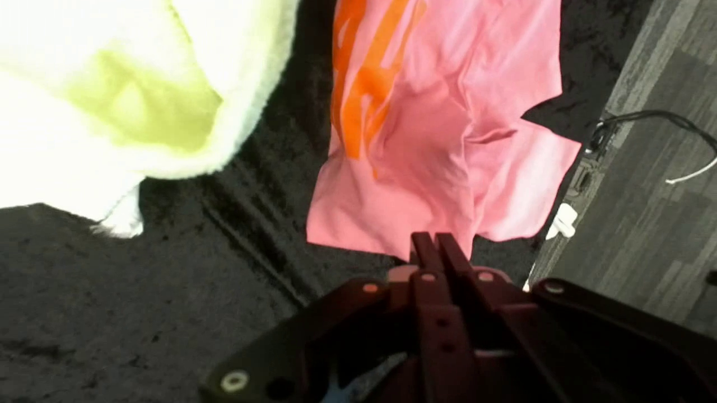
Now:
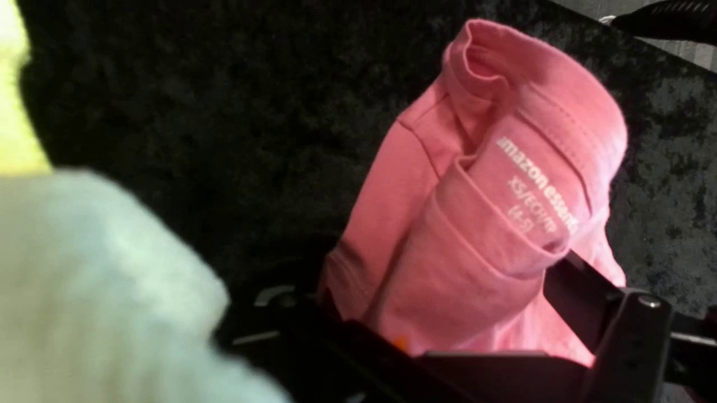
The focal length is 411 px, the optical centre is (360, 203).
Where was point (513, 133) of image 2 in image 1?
out of view
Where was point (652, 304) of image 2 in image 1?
on the gripper
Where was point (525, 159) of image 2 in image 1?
out of view
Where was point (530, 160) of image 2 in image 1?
out of view
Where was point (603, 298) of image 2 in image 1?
on the gripper
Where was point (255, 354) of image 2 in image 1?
on the gripper
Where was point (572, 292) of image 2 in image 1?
on the gripper
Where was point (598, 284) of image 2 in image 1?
on the gripper
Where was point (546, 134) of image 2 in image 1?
out of view
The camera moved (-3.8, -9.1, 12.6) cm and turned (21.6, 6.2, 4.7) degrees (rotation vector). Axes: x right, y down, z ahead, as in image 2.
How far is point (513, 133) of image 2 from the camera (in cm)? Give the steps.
Match in image 1: out of view, so can't triangulate
Estimated depth ~ 12.2 cm
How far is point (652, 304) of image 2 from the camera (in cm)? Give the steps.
Match in image 1: it moves with the camera, so can't triangulate
Estimated depth ~ 11.2 cm
